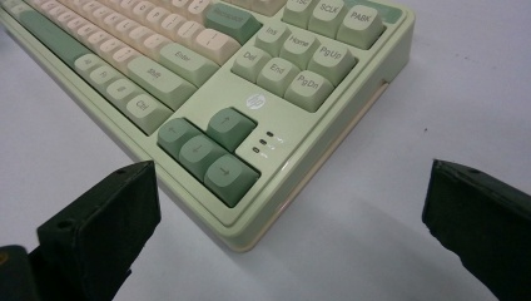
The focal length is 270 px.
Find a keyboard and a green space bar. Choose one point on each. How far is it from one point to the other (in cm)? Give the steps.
Keyboard: pixel (231, 85), depth: about 14.7 cm
Green space bar: pixel (69, 49), depth: about 19.4 cm
Difference in the image plane: about 12.8 cm
Depth difference = 19.4 - 14.7 = 4.7 cm
Total distance = sqrt(difference in the image plane^2 + depth difference^2) = sqrt(12.8^2 + 4.7^2) = 13.6 cm
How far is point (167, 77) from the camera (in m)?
0.15
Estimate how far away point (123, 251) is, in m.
0.07
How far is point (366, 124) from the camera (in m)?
0.15
